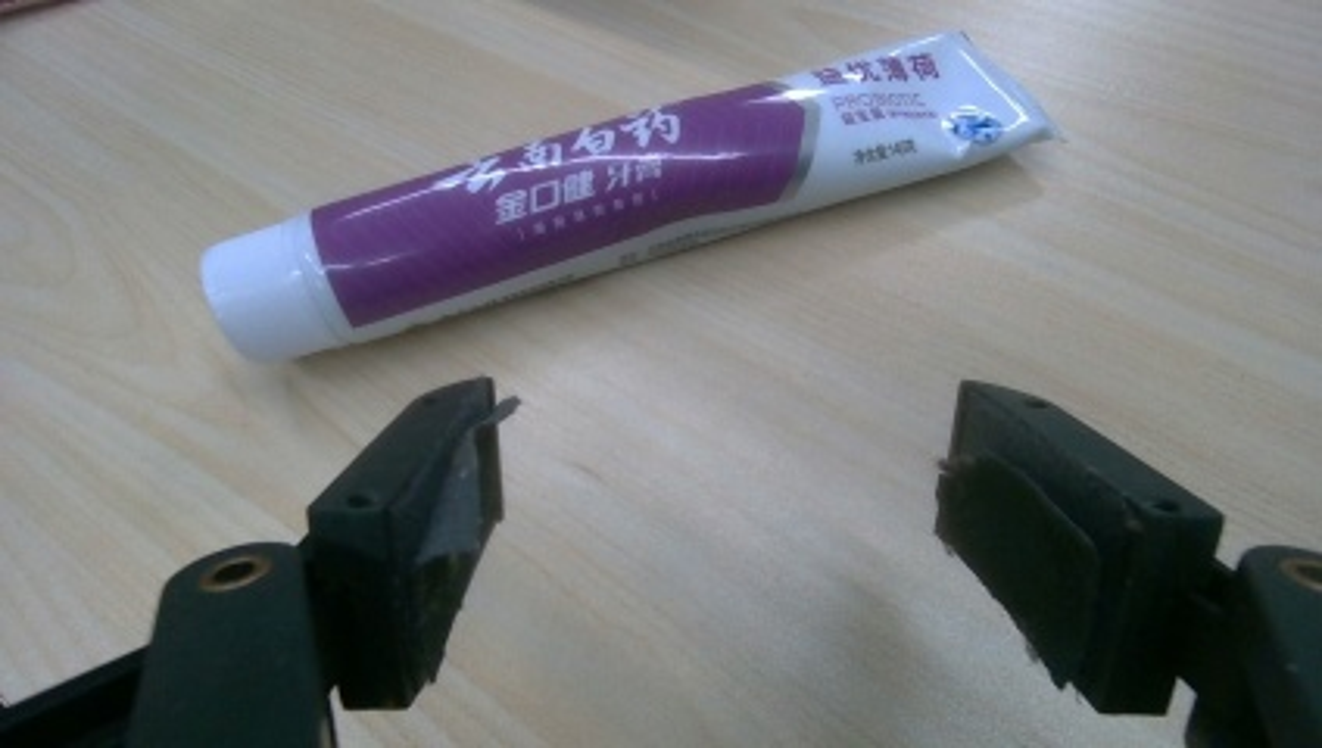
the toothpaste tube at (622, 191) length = 7.5 in
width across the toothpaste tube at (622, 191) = 1.2 in
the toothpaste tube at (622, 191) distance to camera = 5.7 in
